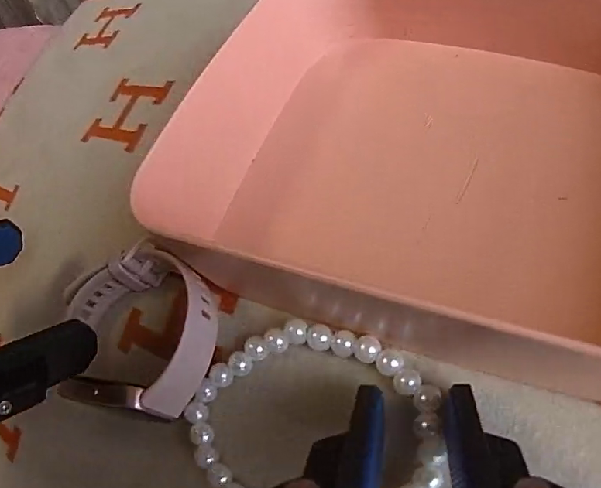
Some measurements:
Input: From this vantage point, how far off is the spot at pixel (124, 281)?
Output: 0.166 m
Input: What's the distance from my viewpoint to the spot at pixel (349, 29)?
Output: 0.191 m
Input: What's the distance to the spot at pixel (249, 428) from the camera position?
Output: 0.139 m
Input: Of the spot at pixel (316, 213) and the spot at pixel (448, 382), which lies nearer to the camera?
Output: The spot at pixel (448, 382)
